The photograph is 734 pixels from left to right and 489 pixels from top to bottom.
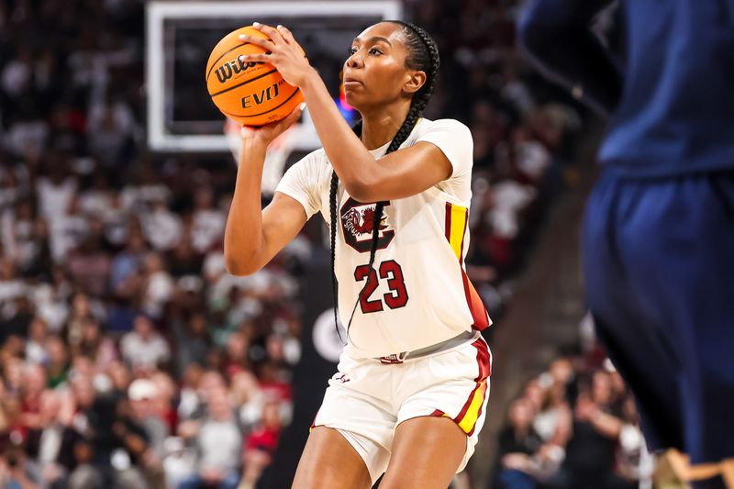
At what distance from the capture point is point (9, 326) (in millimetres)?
25078

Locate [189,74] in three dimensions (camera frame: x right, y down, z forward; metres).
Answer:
(-1.65, -1.58, 20.44)

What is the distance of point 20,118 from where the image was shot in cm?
3200

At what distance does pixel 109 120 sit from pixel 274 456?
14.2 meters

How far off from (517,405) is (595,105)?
15.2m

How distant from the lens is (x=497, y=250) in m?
27.5

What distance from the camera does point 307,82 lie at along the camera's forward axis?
7324mm

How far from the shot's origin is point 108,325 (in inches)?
1013

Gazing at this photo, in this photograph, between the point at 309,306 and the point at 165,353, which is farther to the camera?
the point at 165,353

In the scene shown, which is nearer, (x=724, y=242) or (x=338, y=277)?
(x=724, y=242)

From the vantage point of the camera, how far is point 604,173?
4.99 m

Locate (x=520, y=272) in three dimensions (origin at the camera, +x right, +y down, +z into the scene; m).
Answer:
(1.94, 0.35, 27.72)

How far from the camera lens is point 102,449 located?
65.8 ft

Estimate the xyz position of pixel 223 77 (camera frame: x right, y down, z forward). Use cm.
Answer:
(-52, -61, 796)

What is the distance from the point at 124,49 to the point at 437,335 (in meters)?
26.2

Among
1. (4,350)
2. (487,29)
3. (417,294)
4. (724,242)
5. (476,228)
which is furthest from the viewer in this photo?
(487,29)

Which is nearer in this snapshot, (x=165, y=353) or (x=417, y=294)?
(x=417, y=294)

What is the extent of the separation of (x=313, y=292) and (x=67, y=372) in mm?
5819

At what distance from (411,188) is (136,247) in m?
20.3

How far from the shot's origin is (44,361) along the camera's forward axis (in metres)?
23.7

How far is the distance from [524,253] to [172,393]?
287 inches

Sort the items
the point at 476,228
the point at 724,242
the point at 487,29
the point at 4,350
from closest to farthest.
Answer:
the point at 724,242, the point at 4,350, the point at 476,228, the point at 487,29

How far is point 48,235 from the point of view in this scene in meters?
27.9
